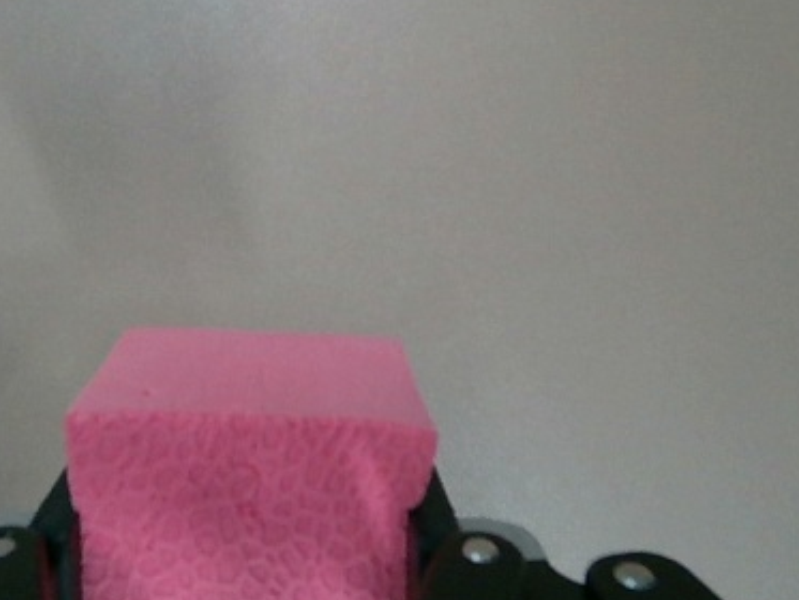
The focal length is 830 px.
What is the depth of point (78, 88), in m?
0.31
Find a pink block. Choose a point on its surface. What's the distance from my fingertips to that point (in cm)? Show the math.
Where the fingertips would meet: pixel (254, 505), depth ≈ 16.4 cm
Pink block: pixel (253, 466), depth ≈ 12.5 cm
Forward = object depth − fingertip depth = 12.5 − 16.4 = -3.9 cm
Right of the fingertips ≈ 0.2 cm
Down from the fingertips ≈ -2.1 cm
Straight-line distance = √(forward² + right² + down²) = √((-3.9)² + 0.2² + (-2.1)²) = 4.4 cm
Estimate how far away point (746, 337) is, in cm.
31.7
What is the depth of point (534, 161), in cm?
31.2
